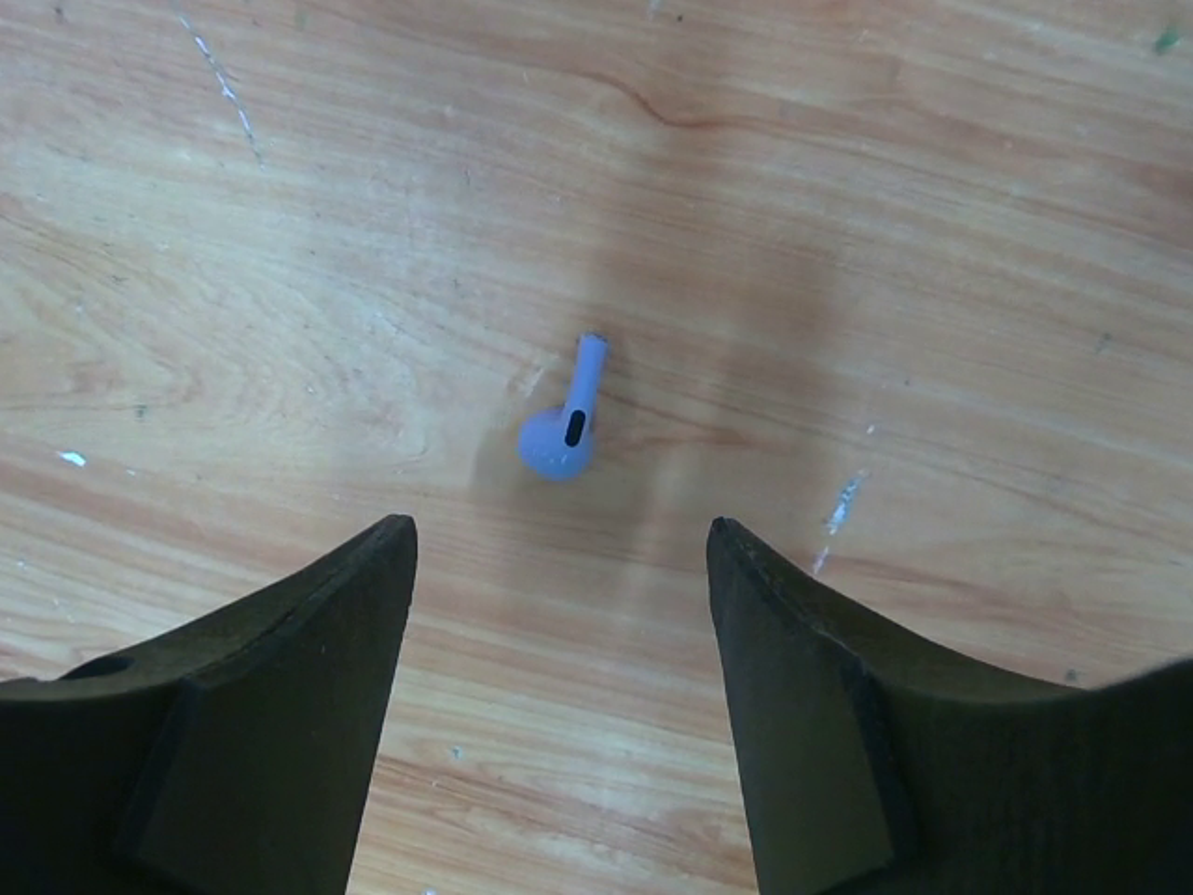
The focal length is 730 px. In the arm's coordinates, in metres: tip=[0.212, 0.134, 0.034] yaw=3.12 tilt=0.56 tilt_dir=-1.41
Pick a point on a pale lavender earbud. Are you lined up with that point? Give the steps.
Pale lavender earbud: at (556, 437)
Spot straight below the gripper: (575, 493)
Error right in the picture ≈ -0.003 m
Error up in the picture ≈ 0.016 m
Picture right, in the arm's axes = (cos(yaw), sin(yaw)) = (cos(3.12), sin(3.12)) = (-1.000, 0.022)
Picture up, in the arm's axes = (-sin(yaw), cos(yaw)) = (-0.022, -1.000)
Move = error right × picture right + error up × picture up = -0.003 × (-1.000, 0.022) + 0.016 × (-0.022, -1.000) = (0.003, -0.016) m
Goal = tip + move = (0.212, 0.134) + (0.003, -0.016) = (0.215, 0.118) m
Length of the move = √(0.003² + (-0.016)²) = 0.016 m
Lined up (within 0.02 m)? 0.016 < 0.02, so yes
